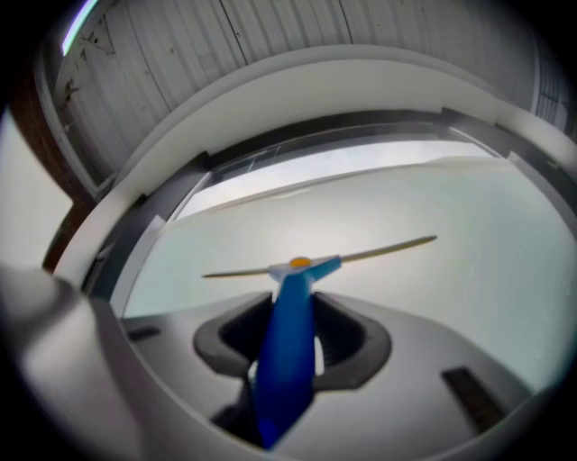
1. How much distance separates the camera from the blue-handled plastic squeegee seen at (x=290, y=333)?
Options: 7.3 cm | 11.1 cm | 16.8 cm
7.3 cm
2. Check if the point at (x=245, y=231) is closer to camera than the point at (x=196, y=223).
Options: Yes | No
Yes
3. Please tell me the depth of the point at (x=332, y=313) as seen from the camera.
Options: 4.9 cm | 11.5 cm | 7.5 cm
7.5 cm
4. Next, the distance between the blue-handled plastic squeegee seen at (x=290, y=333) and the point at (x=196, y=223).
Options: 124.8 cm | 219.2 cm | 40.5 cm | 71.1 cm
40.5 cm
